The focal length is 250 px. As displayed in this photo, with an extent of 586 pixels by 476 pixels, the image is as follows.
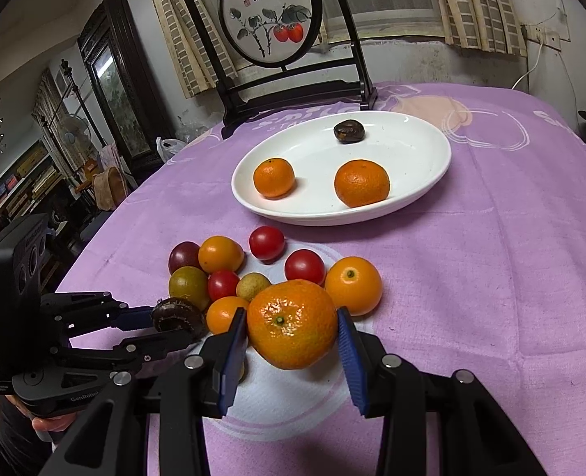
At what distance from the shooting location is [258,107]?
0.564 meters

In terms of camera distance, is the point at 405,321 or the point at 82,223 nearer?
the point at 405,321

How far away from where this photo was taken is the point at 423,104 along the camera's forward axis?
367 mm

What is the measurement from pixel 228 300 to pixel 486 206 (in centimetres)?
23.6

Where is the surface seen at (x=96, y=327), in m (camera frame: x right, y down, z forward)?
(-0.156, 0.069, 0.146)

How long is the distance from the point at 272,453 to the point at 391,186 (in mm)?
248

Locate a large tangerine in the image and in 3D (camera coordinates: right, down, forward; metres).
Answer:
(293, 324), at (0.000, 0.035, 0.099)

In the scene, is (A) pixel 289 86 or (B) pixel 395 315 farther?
(A) pixel 289 86

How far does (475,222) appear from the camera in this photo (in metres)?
0.177

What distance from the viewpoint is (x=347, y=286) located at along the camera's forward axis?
5.64 inches

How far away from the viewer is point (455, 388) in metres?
0.055

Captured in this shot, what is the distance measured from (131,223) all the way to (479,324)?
1.592 ft

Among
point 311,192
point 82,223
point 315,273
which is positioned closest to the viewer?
point 315,273

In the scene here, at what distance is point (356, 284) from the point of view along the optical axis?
0.465 ft

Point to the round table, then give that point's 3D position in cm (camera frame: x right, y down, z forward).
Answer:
(502, 269), at (15.5, 2.1, 13.8)

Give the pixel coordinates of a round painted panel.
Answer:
(268, 18)

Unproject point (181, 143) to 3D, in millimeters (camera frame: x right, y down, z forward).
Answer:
(-586, -501, 1176)

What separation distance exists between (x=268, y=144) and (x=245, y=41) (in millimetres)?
362

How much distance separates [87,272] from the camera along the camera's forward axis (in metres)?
0.324

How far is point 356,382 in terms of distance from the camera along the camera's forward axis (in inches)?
2.85
